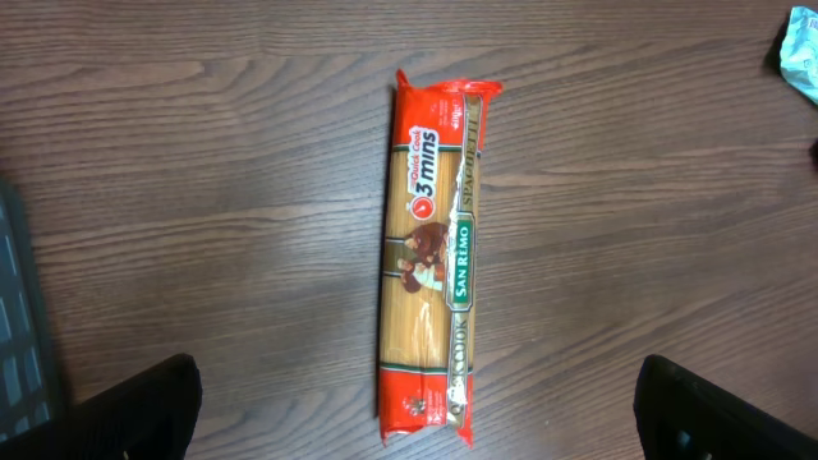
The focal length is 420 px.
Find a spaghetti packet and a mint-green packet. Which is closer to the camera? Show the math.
Spaghetti packet: at (427, 302), depth ≈ 33.4 cm
Mint-green packet: at (799, 46), depth ≈ 45.5 cm
Compare the depths: 33.4 < 45.5
Closer to the camera: spaghetti packet
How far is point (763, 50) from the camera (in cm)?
47.1
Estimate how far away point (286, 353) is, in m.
0.35
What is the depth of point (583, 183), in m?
0.41
